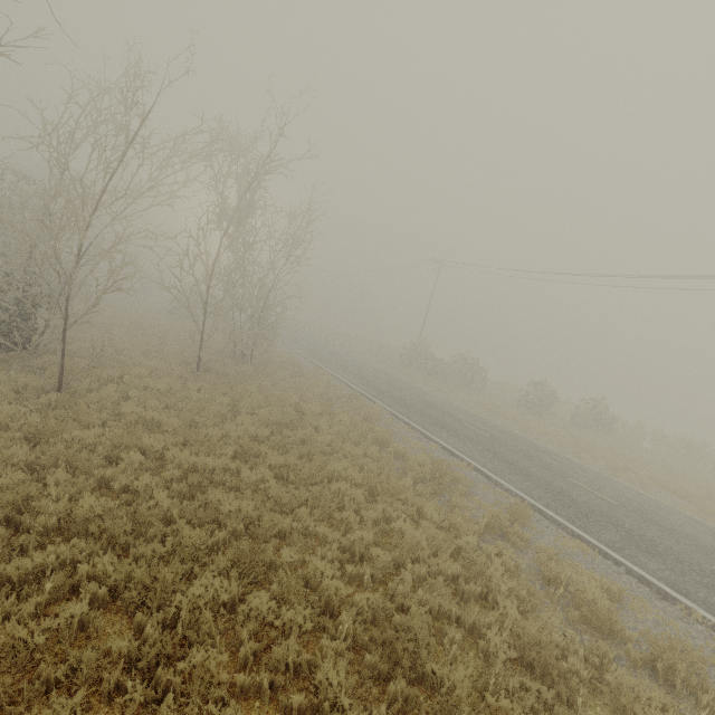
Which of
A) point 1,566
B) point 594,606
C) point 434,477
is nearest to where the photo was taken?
point 1,566

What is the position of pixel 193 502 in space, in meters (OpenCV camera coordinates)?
(-3.44, 3.04, 7.52)

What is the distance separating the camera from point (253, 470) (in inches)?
356

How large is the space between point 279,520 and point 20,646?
4.18 m

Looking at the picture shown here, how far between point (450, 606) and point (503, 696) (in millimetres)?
1579

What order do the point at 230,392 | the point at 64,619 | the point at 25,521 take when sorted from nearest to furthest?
the point at 64,619, the point at 25,521, the point at 230,392

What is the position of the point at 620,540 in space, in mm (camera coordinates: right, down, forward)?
(7250, 5034, 9852)

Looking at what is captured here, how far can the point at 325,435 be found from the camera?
12.2 meters

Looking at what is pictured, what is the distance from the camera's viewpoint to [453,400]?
26562 mm

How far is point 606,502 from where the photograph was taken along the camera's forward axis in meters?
12.3

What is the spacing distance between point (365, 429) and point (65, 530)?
986 centimetres

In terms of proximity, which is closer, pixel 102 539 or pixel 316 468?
pixel 102 539

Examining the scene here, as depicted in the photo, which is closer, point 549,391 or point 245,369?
point 245,369

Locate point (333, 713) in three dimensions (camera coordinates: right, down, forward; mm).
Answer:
(-279, 4129, 4148)

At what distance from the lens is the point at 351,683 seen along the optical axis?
4367 mm

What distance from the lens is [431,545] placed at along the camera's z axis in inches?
303

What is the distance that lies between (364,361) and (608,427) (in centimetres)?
2063

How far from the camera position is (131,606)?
4.88 meters

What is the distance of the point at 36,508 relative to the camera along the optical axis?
589 cm

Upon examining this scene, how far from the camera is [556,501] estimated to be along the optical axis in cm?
1155

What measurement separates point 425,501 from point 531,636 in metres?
3.75

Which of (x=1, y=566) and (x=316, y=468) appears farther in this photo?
(x=316, y=468)
